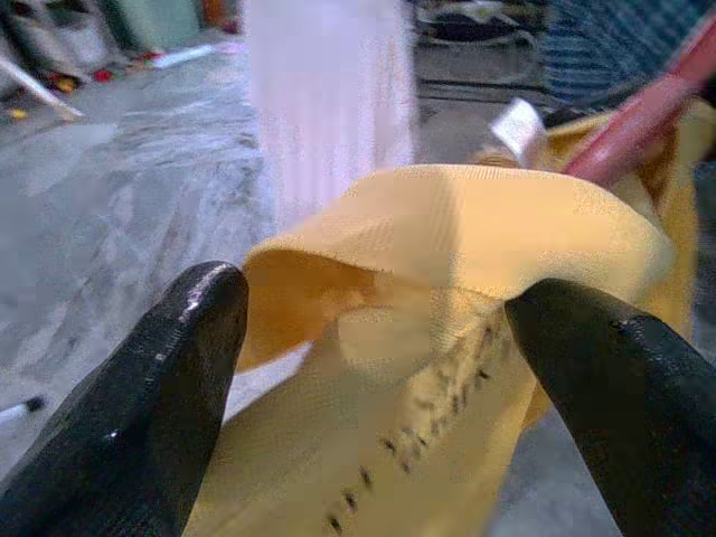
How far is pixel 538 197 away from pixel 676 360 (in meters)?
0.042

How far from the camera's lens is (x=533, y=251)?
9.1 cm

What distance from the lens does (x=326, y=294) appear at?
10.2cm

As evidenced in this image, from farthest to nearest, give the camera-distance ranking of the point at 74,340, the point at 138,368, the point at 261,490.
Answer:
the point at 74,340 → the point at 261,490 → the point at 138,368

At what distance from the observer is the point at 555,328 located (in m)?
0.082

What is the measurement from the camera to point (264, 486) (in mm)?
84

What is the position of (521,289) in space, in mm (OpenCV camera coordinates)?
(31, 4, 89)

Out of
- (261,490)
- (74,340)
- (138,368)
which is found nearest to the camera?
(138,368)

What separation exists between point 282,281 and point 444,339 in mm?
37

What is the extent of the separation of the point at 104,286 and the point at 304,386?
1.232m

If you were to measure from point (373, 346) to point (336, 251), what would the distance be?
0.068 feet

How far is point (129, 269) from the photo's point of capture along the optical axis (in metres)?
1.179

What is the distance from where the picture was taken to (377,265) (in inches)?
3.65

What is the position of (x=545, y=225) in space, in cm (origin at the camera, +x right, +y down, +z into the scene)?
(3.8, -0.9, 9.3)

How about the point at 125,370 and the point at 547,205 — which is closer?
the point at 125,370

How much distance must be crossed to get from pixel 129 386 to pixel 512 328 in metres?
0.075

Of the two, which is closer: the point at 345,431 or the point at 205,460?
the point at 205,460

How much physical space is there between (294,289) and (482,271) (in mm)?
41

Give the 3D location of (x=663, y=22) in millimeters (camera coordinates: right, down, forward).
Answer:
(361, -295, 540)

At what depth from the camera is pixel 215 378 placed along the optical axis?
0.082 metres

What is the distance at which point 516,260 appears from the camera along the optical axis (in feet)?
0.295

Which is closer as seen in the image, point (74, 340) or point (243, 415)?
point (243, 415)

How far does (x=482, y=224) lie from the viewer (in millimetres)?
90
